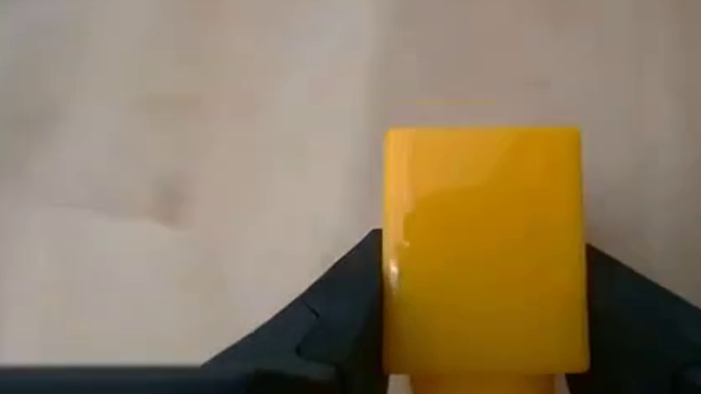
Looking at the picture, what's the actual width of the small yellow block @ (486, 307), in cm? 3.0
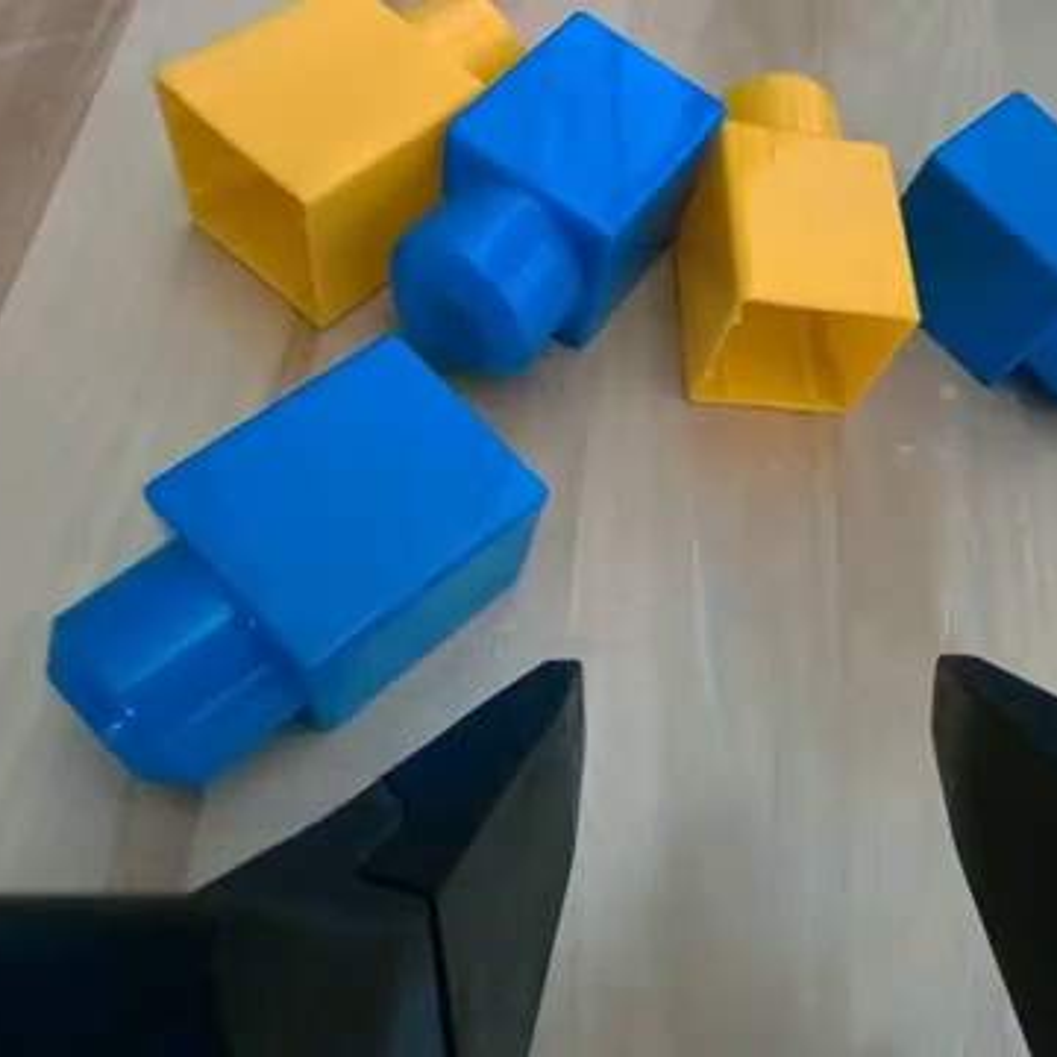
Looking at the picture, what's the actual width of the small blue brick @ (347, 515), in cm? 3.8
